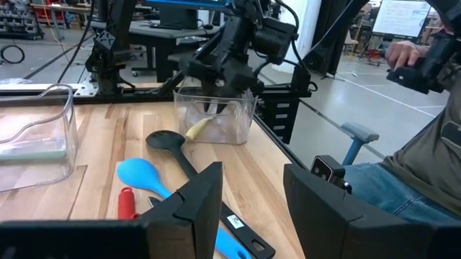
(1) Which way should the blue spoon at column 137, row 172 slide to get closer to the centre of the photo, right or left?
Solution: right
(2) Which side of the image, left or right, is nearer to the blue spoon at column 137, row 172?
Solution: left
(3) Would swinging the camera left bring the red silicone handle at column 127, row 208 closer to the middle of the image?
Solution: yes
